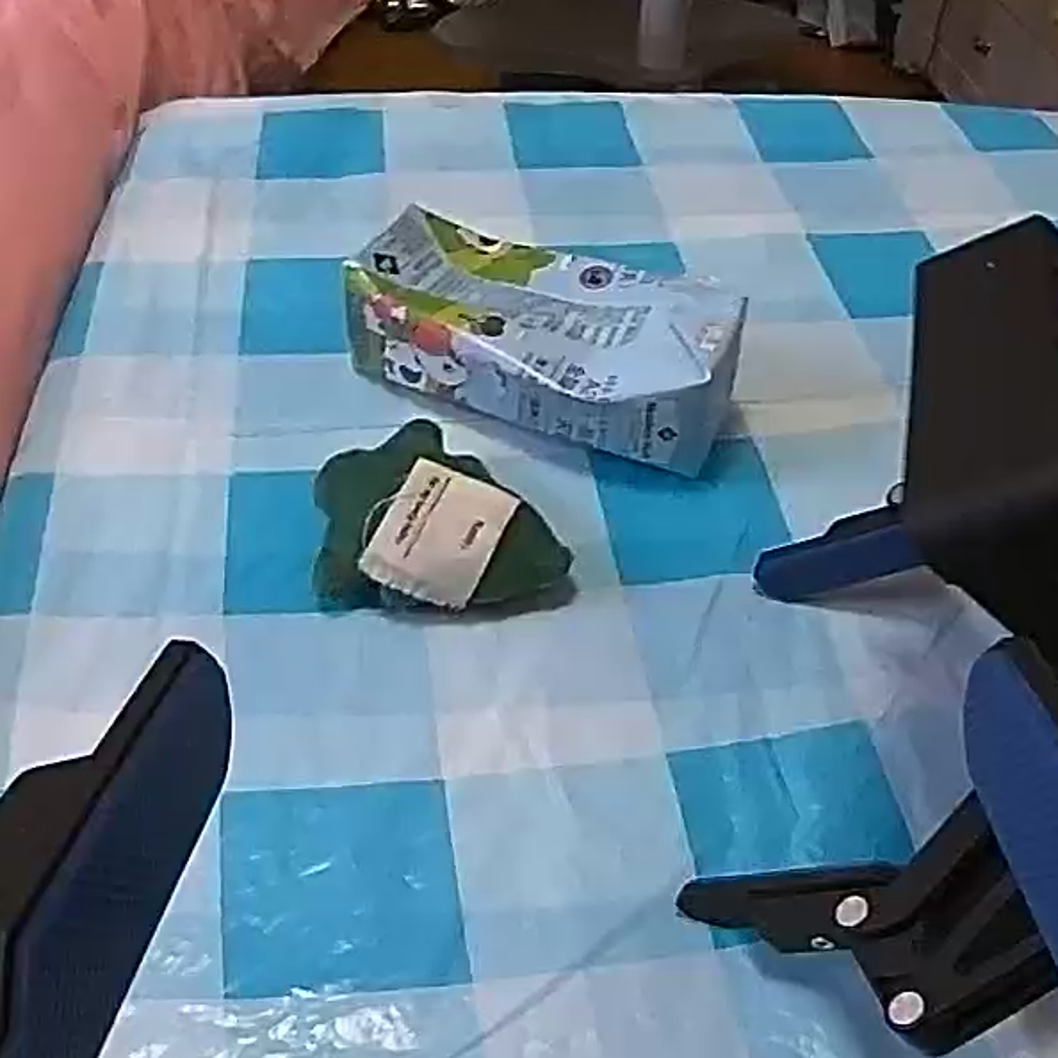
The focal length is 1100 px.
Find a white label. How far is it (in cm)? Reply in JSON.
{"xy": [444, 522], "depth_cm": 29.1}
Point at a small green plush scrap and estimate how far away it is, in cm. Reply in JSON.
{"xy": [355, 481], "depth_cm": 29.8}
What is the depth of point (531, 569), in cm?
29.3
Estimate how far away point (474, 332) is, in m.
0.332
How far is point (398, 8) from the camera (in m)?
1.526
